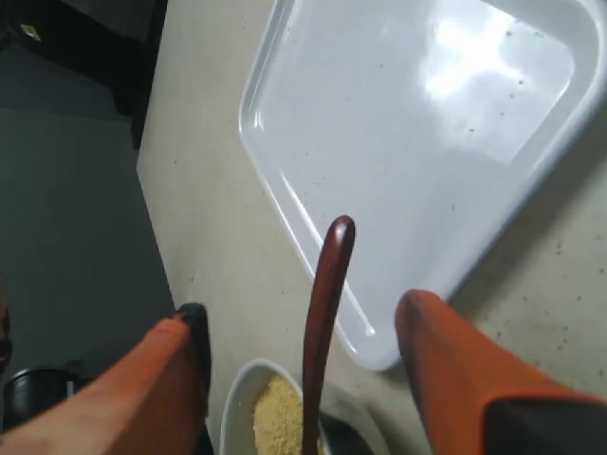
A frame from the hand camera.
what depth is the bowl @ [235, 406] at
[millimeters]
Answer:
The depth is 271 mm.
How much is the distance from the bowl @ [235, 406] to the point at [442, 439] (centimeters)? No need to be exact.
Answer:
Estimated: 20 cm.
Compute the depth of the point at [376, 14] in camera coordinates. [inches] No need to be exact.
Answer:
The point at [376, 14] sits about 10 in away.
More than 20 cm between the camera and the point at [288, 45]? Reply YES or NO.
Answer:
YES.
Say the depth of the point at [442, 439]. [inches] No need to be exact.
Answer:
That's 4 in.
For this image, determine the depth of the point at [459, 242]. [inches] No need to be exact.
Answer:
About 8 in.
